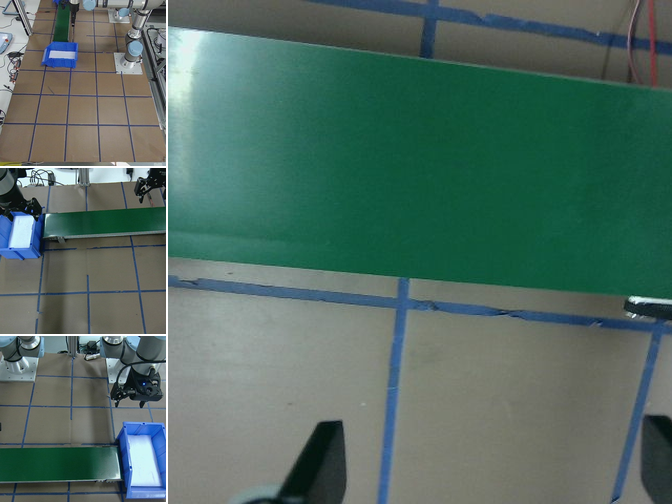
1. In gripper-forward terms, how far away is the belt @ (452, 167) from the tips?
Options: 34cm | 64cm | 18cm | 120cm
18cm
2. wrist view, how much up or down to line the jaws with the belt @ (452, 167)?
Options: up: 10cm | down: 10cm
up: 10cm
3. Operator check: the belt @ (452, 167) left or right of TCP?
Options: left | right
left
